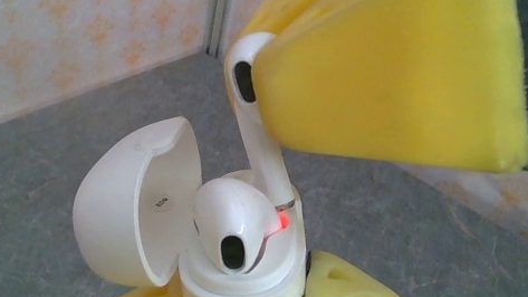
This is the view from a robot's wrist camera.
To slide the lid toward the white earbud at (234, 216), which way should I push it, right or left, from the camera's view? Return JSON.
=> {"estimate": "right"}
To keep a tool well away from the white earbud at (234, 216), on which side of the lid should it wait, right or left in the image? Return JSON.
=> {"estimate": "left"}
